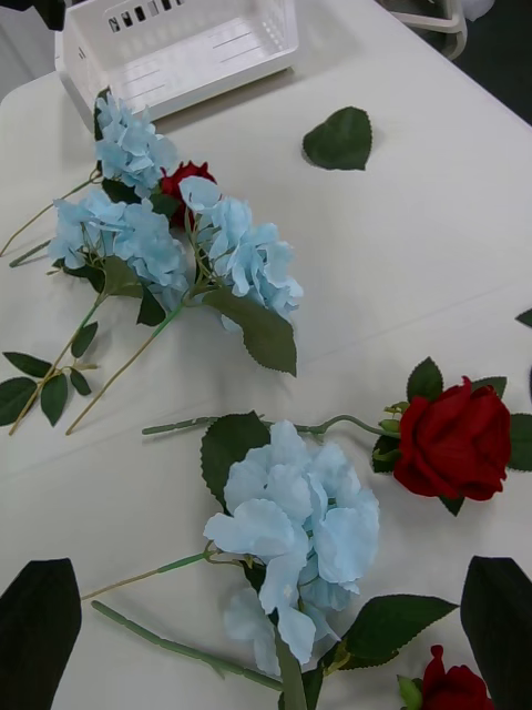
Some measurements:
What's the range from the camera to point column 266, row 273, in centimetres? ~35.8 cm.
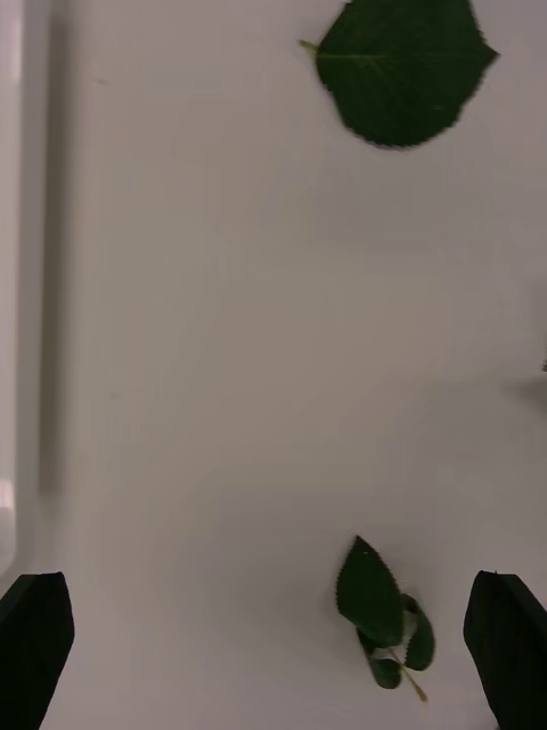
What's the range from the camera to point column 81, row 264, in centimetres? ~26.6 cm.
